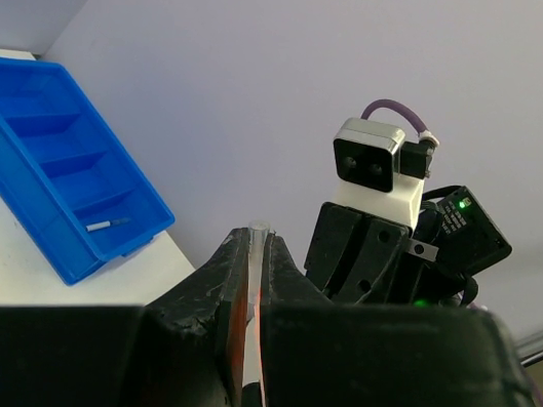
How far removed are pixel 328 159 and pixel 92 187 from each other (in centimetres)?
42.5

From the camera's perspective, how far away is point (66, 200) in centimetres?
64.4

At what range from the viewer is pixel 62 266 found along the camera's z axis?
0.561 m

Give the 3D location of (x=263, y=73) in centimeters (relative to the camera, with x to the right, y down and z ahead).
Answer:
(-1.5, -23.7, 72.9)

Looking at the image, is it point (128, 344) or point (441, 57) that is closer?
point (128, 344)

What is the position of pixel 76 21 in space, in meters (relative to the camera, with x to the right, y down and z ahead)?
(-0.389, -0.364, 0.792)

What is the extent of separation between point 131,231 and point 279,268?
666 mm

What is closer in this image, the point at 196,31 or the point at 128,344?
the point at 128,344

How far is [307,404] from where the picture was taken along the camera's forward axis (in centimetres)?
3.0

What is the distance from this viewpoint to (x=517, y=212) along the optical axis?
677 millimetres

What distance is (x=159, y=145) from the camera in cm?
81.9

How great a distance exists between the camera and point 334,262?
0.252 m

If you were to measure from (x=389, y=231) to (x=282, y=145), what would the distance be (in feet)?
1.727

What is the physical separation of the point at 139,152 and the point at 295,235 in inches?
14.37

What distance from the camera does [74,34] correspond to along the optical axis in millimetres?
801

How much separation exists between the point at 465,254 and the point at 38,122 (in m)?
0.642

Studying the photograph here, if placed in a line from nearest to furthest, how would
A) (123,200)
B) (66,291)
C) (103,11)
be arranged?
(66,291)
(123,200)
(103,11)

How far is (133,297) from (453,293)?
1.621ft

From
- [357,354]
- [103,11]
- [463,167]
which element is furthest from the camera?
[103,11]

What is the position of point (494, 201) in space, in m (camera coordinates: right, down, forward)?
(0.380, -0.003, 0.682)

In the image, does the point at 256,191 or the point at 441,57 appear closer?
the point at 441,57

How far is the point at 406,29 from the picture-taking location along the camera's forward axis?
2.125 feet

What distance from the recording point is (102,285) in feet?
2.021
